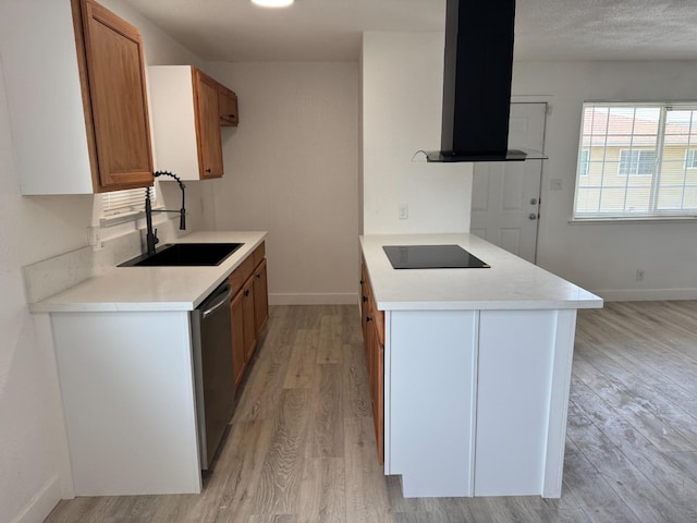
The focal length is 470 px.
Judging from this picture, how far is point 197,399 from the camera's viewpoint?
2.08 meters

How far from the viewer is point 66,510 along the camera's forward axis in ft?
6.57

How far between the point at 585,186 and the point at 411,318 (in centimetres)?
368

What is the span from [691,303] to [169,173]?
509cm

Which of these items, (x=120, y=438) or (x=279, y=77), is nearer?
(x=120, y=438)

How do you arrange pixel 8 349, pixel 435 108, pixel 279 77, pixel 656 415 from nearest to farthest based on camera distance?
1. pixel 8 349
2. pixel 656 415
3. pixel 435 108
4. pixel 279 77

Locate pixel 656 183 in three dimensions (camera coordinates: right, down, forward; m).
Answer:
(3.12, -0.79, 4.79)

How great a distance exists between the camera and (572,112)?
4.56m

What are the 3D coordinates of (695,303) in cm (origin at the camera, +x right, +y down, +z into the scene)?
(355, 43, 482)

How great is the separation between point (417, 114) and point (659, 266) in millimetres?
3272

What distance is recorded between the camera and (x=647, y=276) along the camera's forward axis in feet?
16.1

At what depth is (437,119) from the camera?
11.4 feet

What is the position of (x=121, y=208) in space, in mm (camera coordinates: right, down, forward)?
(-1300, -302, 2697)

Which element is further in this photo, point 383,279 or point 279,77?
point 279,77

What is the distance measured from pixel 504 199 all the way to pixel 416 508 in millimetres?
3430

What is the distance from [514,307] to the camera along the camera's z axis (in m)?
1.88

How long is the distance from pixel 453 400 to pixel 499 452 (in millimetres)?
323

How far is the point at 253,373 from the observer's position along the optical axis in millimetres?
3309

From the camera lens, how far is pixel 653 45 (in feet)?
12.7

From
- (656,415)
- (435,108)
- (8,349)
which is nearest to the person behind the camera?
(8,349)

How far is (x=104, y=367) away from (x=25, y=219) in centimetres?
69

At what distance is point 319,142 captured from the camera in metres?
4.58

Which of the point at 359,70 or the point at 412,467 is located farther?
the point at 359,70
